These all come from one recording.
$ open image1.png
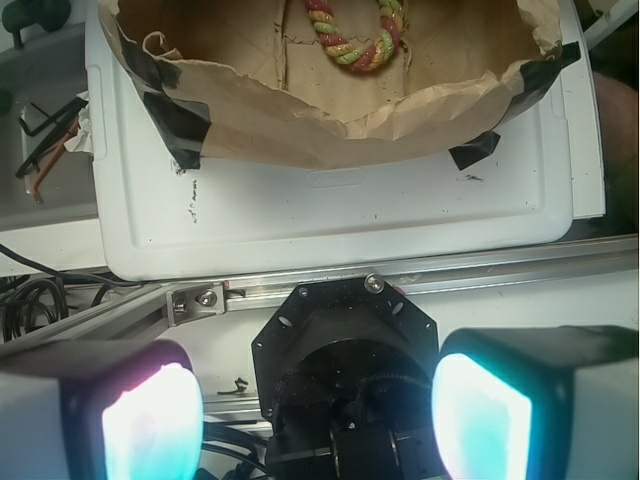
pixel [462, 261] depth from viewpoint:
0.29 m
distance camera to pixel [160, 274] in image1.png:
0.30 m
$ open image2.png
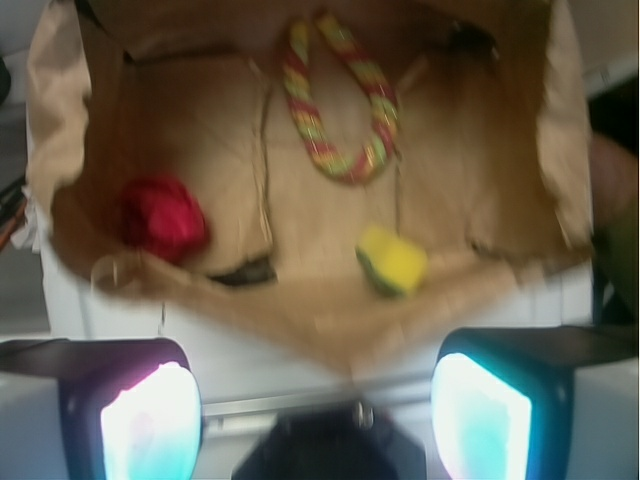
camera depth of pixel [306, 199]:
0.24 m
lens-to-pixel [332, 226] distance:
0.24 m
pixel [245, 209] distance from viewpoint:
0.24 m
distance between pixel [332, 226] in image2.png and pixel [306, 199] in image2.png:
0.03 m
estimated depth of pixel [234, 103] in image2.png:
0.24 m
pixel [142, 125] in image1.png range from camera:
0.30 m
